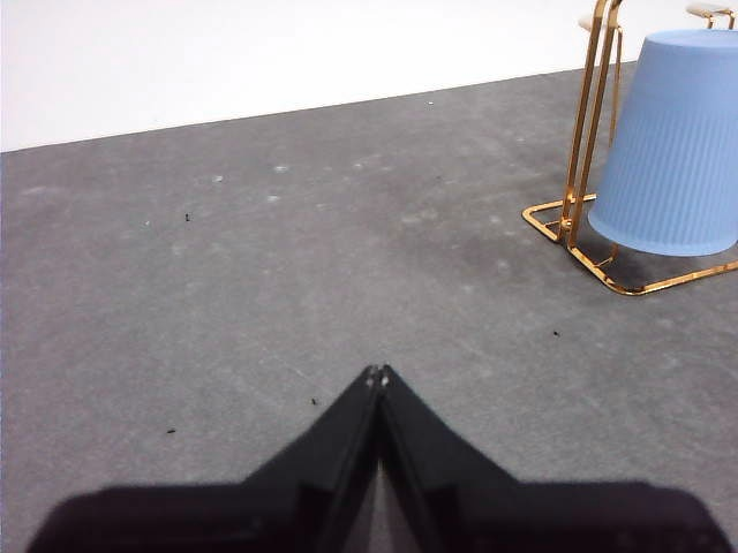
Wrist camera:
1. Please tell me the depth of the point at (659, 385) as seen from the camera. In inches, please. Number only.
10.6
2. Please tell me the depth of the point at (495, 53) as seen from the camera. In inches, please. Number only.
29.1
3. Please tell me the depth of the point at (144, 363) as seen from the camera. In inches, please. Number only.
12.1
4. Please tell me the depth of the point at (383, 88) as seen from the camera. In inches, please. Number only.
28.3
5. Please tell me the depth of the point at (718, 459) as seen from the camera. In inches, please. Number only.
9.1
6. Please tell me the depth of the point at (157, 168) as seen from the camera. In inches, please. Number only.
21.8
